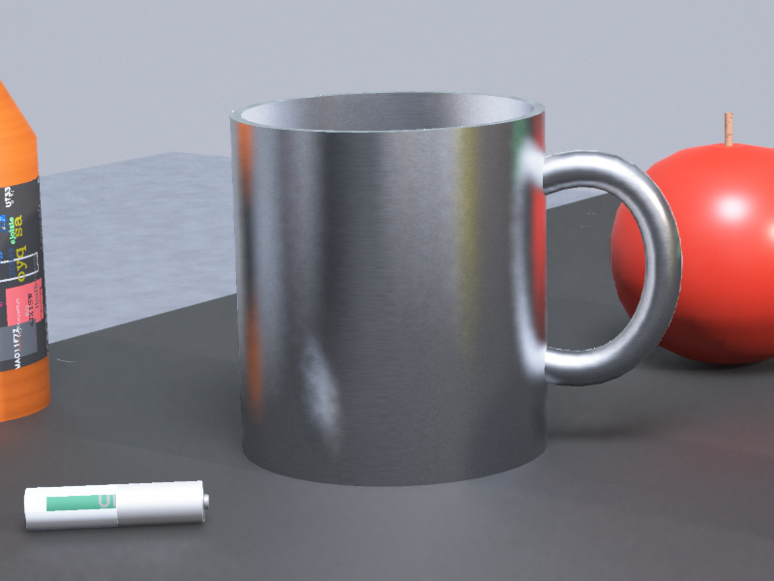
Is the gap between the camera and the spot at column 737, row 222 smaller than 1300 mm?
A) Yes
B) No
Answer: A)
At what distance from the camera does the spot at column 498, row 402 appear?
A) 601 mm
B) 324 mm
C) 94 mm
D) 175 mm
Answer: A)
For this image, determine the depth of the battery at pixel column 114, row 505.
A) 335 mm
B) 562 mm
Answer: B)
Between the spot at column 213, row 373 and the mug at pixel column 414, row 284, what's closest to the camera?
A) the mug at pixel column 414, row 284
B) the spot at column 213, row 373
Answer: A)
